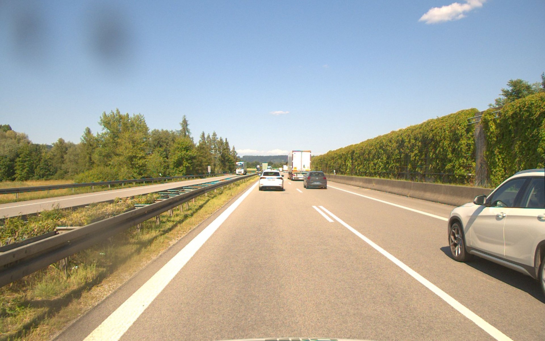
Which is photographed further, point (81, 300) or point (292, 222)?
point (292, 222)

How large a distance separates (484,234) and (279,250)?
3493 millimetres

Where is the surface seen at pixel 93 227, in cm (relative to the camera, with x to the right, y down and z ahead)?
(-253, 78, 633)

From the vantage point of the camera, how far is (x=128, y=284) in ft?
19.5

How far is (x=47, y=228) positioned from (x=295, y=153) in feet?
188

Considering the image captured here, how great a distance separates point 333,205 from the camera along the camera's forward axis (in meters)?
19.3

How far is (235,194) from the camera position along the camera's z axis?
26.1 meters

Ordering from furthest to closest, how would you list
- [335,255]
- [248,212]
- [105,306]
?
[248,212], [335,255], [105,306]

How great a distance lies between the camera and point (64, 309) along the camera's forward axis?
192 inches

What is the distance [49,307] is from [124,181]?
1782 inches

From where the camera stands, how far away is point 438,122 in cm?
2818

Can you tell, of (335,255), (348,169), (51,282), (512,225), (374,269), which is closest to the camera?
(51,282)

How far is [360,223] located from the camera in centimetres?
1297

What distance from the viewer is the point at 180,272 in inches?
261

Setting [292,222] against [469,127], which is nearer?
[292,222]

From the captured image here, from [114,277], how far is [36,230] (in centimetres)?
117

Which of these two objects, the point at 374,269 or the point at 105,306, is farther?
the point at 374,269

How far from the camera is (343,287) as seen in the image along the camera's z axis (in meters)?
5.95

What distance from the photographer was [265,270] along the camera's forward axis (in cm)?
684

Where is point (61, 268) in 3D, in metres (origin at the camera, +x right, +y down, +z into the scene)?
(-3.01, 1.34, 6.40)

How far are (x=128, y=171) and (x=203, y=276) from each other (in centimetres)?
5554

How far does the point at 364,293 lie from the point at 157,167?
225 ft

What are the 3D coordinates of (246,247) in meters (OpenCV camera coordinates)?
(-0.57, 1.45, 8.72)
